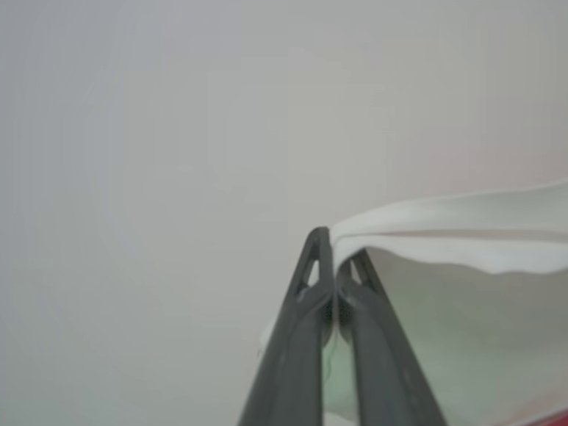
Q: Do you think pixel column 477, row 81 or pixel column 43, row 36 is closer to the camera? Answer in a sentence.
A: Of pixel column 477, row 81 and pixel column 43, row 36, nearest the camera position is pixel column 477, row 81.
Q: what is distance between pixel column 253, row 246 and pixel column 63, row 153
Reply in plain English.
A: Straight-line distance, pixel column 253, row 246 to pixel column 63, row 153: 7.3 inches.
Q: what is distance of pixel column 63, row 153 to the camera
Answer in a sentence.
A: The estimated depth of pixel column 63, row 153 from the camera is 12.9 inches.
